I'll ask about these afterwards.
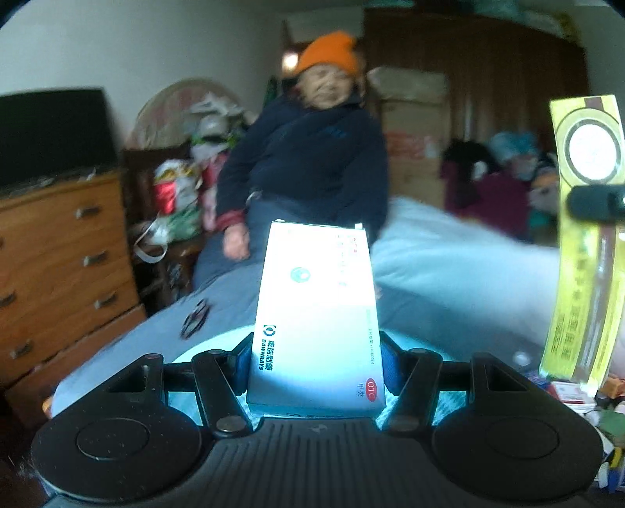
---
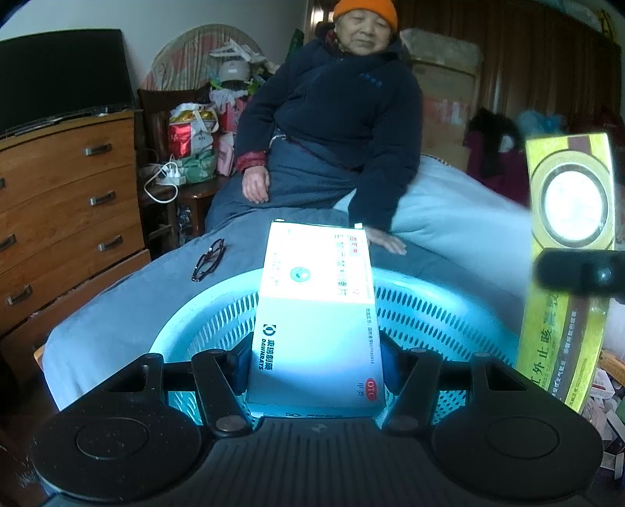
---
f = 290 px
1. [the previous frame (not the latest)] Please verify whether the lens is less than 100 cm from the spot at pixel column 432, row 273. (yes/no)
yes
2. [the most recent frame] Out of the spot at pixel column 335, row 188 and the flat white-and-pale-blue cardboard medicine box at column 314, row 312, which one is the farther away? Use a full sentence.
In terms of distance to the camera, between the spot at pixel column 335, row 188 and the flat white-and-pale-blue cardboard medicine box at column 314, row 312 the larger belongs to the spot at pixel column 335, row 188.
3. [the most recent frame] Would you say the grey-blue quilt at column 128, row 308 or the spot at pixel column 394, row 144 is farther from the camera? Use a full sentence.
When the grey-blue quilt at column 128, row 308 and the spot at pixel column 394, row 144 are compared by camera distance, the farther is the spot at pixel column 394, row 144.
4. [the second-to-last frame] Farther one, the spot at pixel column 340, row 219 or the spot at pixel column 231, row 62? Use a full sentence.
Between the spot at pixel column 340, row 219 and the spot at pixel column 231, row 62, the greater distance from the camera belongs to the spot at pixel column 231, row 62.
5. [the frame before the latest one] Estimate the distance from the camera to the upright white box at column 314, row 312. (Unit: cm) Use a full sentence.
The upright white box at column 314, row 312 has a depth from the camera of 12.6 cm.
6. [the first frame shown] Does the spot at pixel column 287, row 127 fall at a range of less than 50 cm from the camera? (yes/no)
no
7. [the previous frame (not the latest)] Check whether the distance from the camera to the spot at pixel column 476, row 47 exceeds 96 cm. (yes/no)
yes
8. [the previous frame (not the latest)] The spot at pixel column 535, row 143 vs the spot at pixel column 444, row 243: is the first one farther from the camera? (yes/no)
yes
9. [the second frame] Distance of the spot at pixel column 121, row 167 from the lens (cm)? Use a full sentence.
Relative to the camera, the spot at pixel column 121, row 167 sits at a depth of 97.7 cm.
